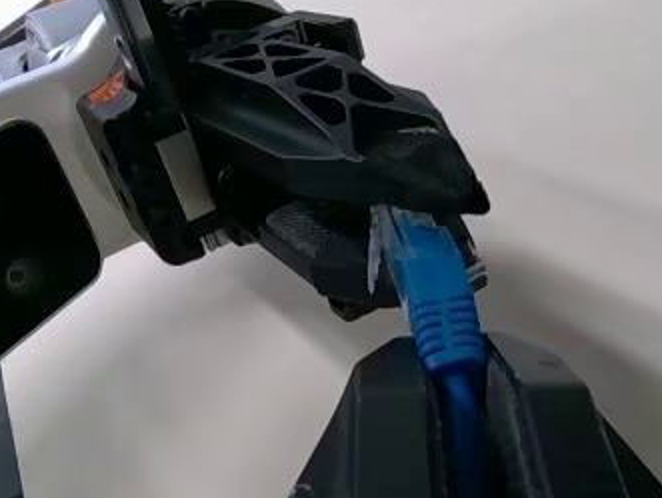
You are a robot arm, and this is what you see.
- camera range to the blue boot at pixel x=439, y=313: 8.9 cm
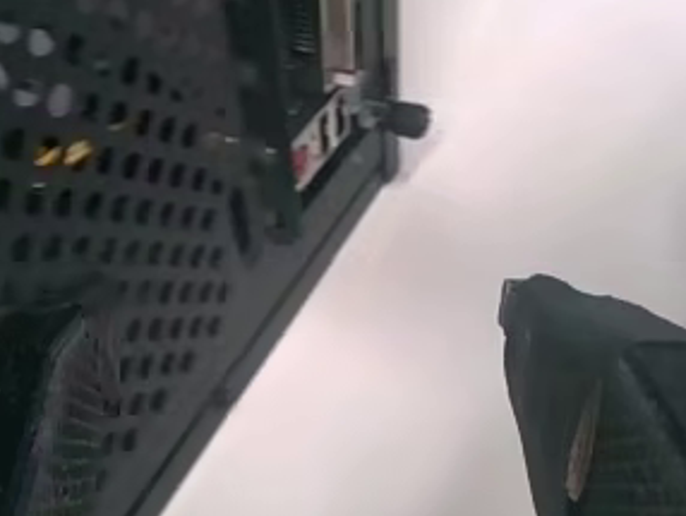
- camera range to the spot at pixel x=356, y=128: 24.5 cm
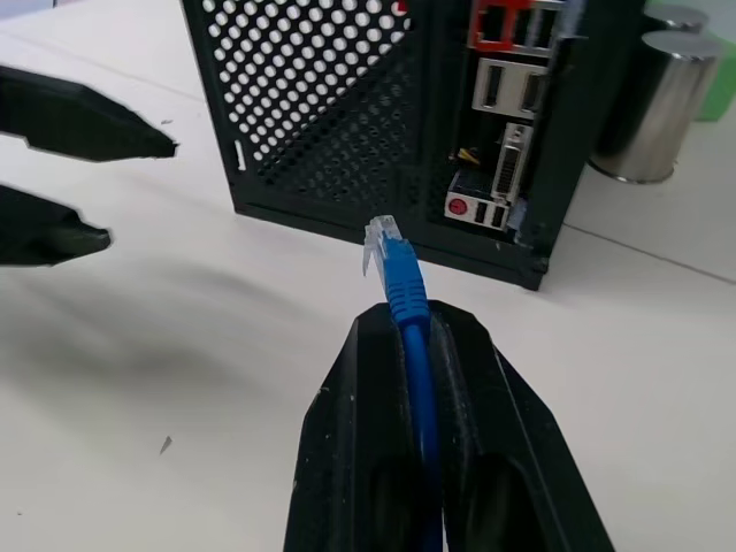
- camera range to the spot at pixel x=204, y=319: 22.7 cm
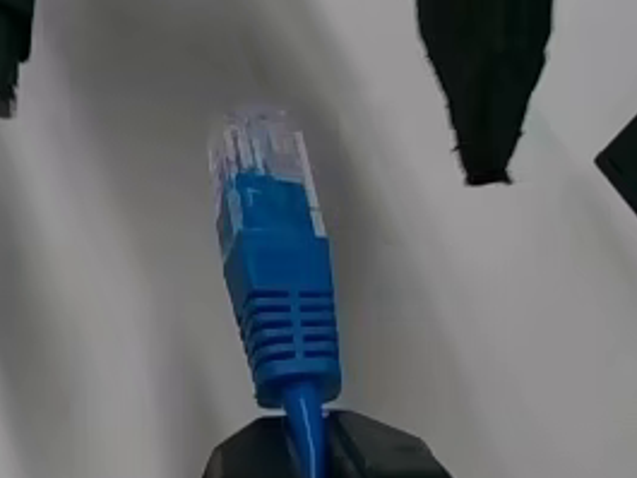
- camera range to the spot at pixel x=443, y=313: 22.7 cm
